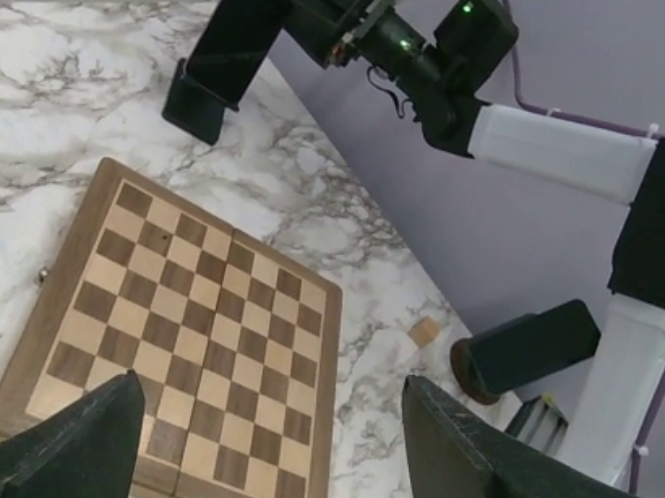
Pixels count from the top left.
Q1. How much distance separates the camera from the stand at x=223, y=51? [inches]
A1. 27.5 in.

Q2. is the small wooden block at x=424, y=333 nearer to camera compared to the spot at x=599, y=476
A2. No.

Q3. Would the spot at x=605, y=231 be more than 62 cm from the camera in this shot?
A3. Yes.

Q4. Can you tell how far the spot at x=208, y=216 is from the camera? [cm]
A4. 63.9 cm.

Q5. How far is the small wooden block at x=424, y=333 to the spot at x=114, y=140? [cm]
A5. 42.3 cm.

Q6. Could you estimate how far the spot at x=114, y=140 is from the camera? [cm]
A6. 64.9 cm.

